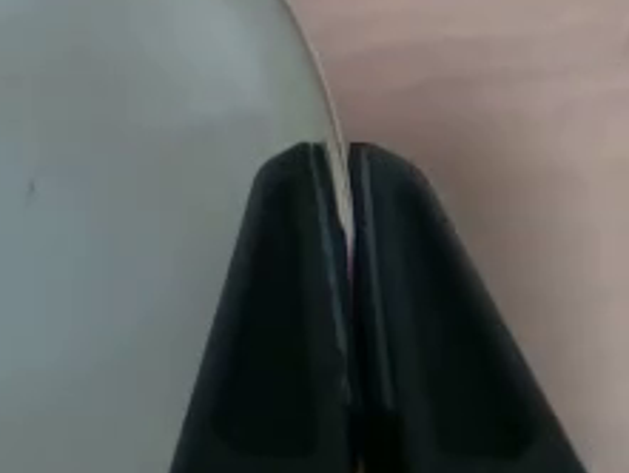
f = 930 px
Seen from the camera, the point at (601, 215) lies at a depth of 7.0 inches.
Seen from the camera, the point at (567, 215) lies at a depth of 7.1 inches.
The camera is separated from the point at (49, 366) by 6.5 inches.
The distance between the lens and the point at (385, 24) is 7.3 inches.
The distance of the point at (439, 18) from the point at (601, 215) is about 1.9 inches.
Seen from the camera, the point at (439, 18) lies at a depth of 7.3 inches.
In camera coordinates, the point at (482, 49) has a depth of 7.2 inches.
